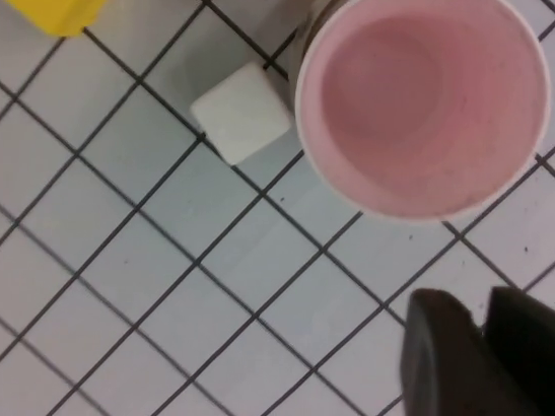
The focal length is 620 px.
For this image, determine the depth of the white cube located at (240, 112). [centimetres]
26 cm
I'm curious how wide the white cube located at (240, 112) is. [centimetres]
3 cm
